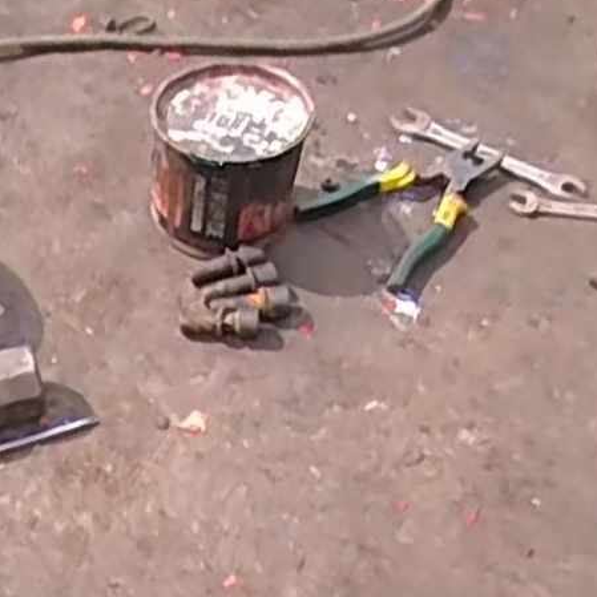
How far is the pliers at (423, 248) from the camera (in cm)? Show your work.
Opposite edges: (495, 149), (386, 290)
Actual size across the view ≈ 15.1 cm
Size in the image = √((495 − 386)² + (290 − 149)²) = 178 px
Focal length ≈ 970 px
Depth = focal length × actual size ÷ size in the image = 970 × 15.1 ÷ 178 = 82.3 cm
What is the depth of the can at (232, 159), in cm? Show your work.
Opposite edges: (214, 61), (214, 256)
Actual size across the view ≈ 15.6 cm
Size in the image = 256 − 61 = 195 px
Depth = focal length × actual size ÷ size in the image = 970 × 15.6 ÷ 195 = 77.6 cm
